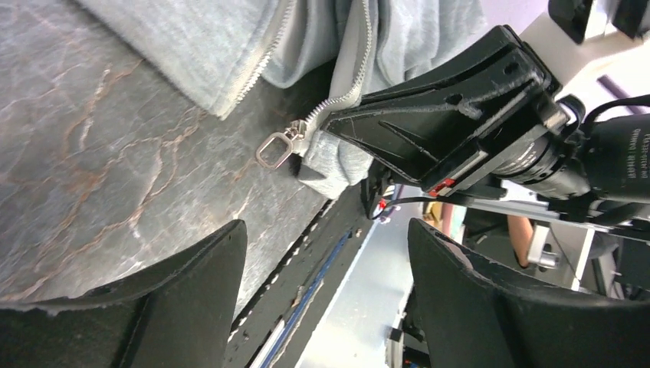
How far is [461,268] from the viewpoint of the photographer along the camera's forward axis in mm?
89

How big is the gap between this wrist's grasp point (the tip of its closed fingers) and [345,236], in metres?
0.239

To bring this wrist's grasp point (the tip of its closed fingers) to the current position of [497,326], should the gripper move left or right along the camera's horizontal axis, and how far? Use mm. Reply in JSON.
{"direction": "right", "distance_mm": 37}

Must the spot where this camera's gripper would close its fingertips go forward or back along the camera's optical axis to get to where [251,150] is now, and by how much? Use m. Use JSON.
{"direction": "forward", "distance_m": 0.061}

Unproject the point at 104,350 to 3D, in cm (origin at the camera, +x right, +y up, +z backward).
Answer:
(-3.8, -2.8, -5.6)

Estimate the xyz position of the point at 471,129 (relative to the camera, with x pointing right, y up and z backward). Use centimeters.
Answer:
(8.6, 3.4, -20.2)

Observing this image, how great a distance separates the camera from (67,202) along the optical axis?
4.78 inches

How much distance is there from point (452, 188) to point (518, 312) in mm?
175

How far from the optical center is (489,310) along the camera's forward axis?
72 millimetres

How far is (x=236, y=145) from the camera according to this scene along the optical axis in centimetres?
19.8

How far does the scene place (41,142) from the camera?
0.111 meters

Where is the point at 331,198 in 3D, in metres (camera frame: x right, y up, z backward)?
(0.001, -0.013, -0.328)

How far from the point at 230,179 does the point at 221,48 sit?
7.3cm

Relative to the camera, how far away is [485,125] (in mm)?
197

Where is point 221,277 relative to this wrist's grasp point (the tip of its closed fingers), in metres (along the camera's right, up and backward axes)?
(-0.035, -0.013, 0.036)

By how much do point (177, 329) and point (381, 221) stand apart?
454 millimetres

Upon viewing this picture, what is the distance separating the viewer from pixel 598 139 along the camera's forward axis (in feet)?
0.695

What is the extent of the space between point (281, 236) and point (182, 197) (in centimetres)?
10.6

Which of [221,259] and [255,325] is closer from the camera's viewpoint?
[221,259]

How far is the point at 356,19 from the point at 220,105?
10.8cm

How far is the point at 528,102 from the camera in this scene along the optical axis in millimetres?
184

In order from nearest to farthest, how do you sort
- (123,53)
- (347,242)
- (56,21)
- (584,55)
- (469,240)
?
(56,21) < (123,53) < (584,55) < (347,242) < (469,240)

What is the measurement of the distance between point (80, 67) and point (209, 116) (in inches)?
2.48

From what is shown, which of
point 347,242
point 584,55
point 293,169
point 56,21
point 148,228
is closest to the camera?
point 56,21

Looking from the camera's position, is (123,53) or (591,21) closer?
(123,53)

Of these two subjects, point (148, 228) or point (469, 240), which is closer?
point (148, 228)

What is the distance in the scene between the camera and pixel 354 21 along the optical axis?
0.712 ft
